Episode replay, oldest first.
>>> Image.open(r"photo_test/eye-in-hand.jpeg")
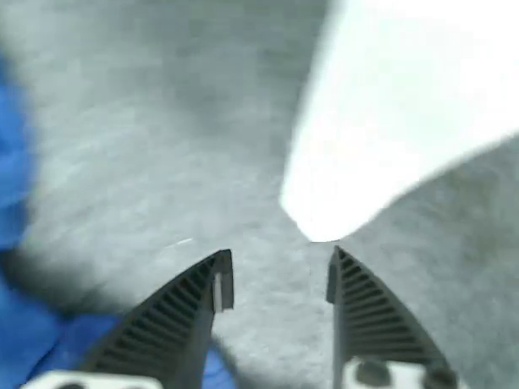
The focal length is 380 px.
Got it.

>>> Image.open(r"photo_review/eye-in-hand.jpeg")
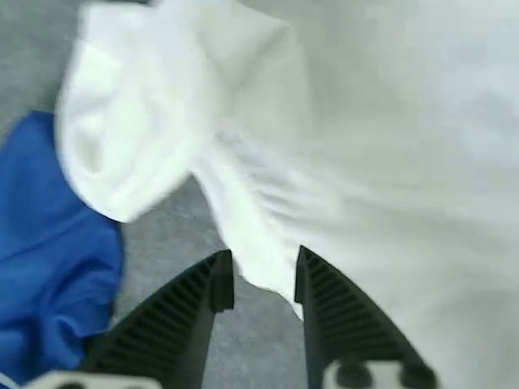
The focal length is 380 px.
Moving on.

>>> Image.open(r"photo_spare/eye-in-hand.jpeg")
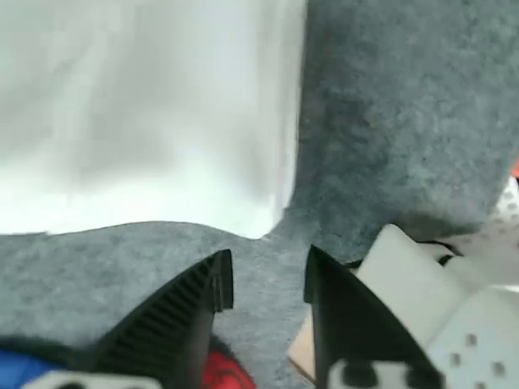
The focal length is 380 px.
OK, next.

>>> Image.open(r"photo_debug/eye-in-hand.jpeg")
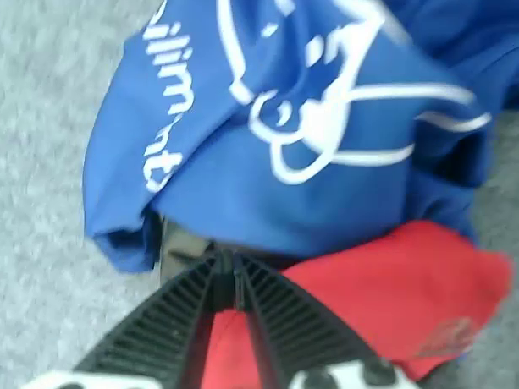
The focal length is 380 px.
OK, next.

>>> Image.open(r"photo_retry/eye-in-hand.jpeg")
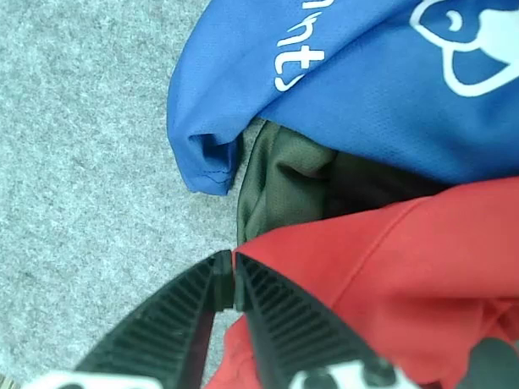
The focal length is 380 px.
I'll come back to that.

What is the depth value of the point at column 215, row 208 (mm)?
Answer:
213 mm
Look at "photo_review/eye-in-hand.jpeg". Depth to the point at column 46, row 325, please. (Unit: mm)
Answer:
207 mm
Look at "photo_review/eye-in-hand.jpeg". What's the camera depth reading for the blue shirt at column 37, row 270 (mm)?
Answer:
201 mm
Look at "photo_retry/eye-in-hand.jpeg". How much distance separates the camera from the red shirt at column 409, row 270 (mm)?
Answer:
108 mm
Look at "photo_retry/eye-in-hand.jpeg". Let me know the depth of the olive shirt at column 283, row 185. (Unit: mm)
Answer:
159 mm
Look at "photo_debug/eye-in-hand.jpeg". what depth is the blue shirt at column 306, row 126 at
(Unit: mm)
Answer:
142 mm
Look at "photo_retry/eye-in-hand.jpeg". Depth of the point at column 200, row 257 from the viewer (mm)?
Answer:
220 mm
